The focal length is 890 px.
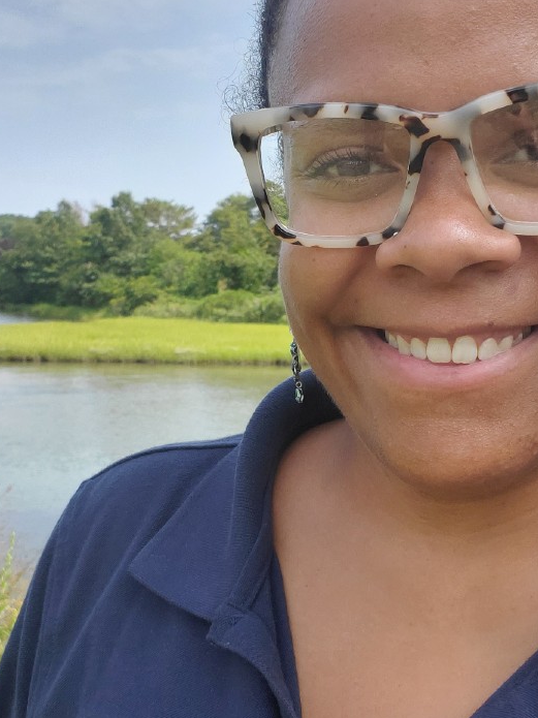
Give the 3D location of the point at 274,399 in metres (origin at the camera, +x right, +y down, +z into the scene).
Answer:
(0.01, 0.06, 1.39)

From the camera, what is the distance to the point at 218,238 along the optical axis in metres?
48.9

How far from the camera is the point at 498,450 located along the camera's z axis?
0.98 meters

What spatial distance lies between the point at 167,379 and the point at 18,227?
41.1 m

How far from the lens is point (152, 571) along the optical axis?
1.26 m

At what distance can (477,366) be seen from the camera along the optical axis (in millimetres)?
989

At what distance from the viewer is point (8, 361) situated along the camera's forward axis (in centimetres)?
2272

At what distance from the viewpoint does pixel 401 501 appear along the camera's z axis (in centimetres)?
116

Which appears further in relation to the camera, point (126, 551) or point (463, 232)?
point (126, 551)

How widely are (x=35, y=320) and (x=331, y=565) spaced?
4407 cm

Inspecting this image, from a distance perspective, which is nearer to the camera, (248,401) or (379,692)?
(379,692)

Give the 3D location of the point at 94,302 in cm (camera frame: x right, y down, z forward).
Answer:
(-927, -301, 4701)

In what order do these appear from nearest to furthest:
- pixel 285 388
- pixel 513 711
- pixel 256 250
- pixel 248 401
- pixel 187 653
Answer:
1. pixel 513 711
2. pixel 187 653
3. pixel 285 388
4. pixel 248 401
5. pixel 256 250

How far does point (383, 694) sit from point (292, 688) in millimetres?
115

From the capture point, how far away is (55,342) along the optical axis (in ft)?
80.1

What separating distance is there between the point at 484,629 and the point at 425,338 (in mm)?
370

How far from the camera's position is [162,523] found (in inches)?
54.1

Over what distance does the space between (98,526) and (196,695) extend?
1.22 feet

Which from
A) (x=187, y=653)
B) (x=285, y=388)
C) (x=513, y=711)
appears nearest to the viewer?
(x=513, y=711)

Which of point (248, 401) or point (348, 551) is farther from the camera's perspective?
point (248, 401)

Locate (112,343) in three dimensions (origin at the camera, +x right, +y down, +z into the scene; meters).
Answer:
(-4.37, -0.43, 24.63)

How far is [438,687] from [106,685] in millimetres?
443

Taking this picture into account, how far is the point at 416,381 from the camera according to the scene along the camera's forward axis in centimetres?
101
